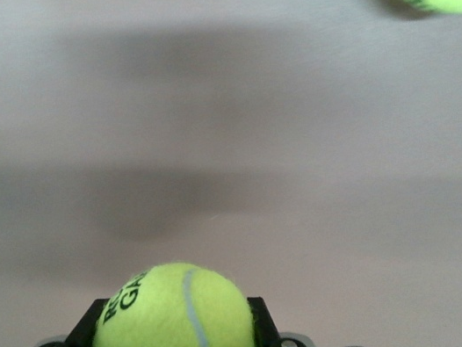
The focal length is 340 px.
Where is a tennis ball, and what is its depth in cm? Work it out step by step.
Pixel: (175, 336)
Edges: (97, 329), (253, 329)
Apparent size = 253 - 97 = 156 px
True size ≈ 5.9 cm
Distance = focal length · true size / apparent size = 340 · 5.9 / 156 = 12.9 cm
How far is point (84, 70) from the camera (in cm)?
25.4
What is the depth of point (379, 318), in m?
0.30
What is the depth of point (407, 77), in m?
0.22
